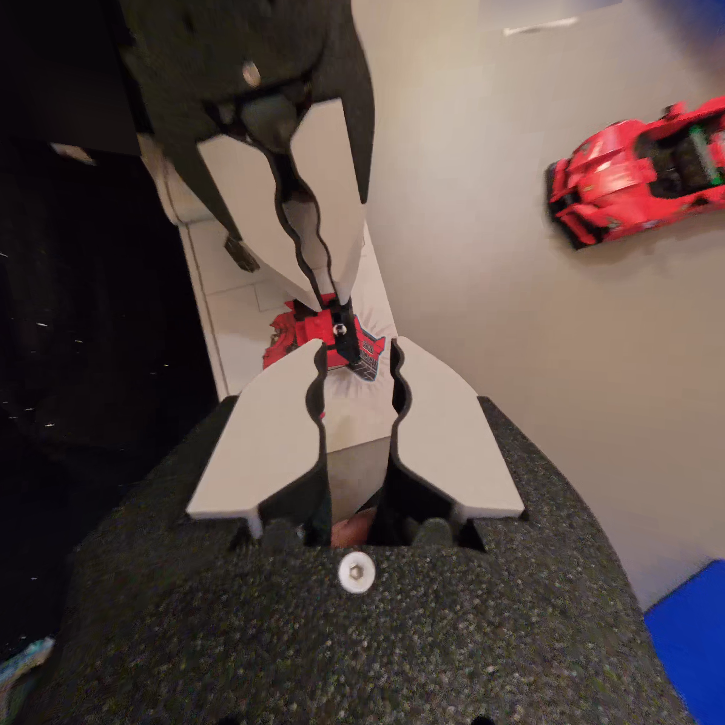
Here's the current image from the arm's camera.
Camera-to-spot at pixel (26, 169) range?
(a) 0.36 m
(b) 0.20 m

(b)

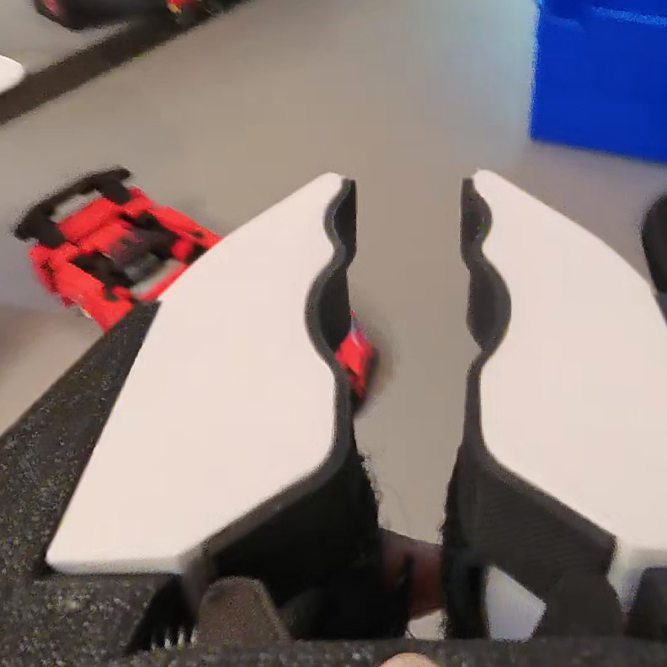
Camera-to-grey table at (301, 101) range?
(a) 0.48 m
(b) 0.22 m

(a)

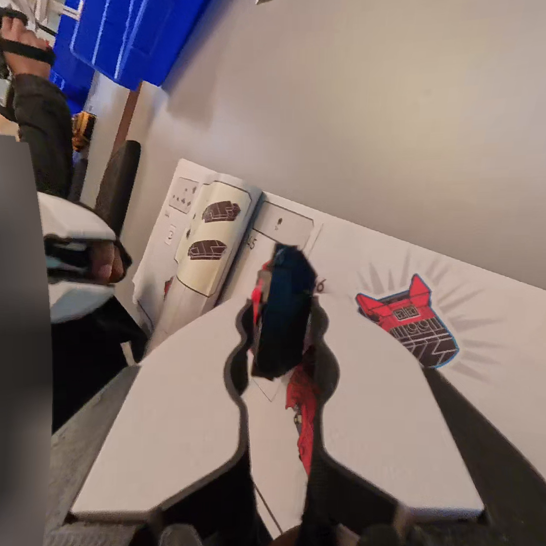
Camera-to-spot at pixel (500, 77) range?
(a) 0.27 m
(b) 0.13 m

(b)

